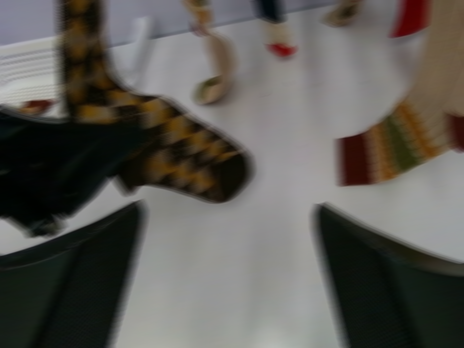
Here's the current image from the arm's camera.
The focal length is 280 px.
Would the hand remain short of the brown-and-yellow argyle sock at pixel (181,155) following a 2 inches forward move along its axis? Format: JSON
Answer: {"result": true}
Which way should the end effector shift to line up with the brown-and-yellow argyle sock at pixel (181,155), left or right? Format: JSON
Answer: {"result": "left"}
